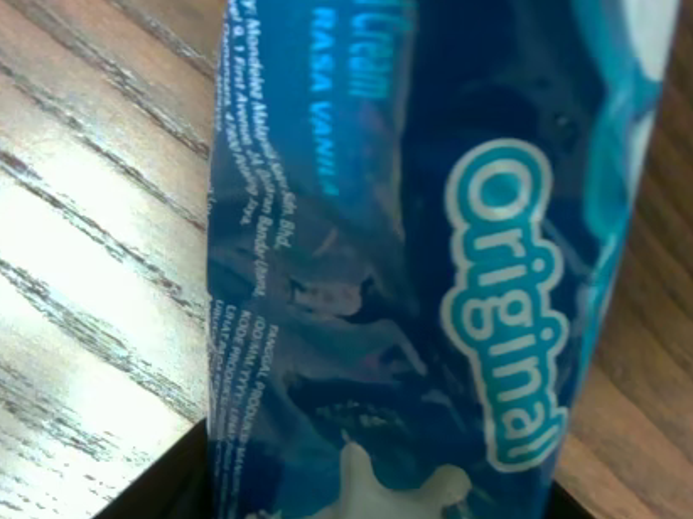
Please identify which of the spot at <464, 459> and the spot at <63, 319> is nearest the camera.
the spot at <464, 459>
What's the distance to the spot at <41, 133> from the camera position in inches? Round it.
3 inches
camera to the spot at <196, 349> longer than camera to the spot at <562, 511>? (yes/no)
yes
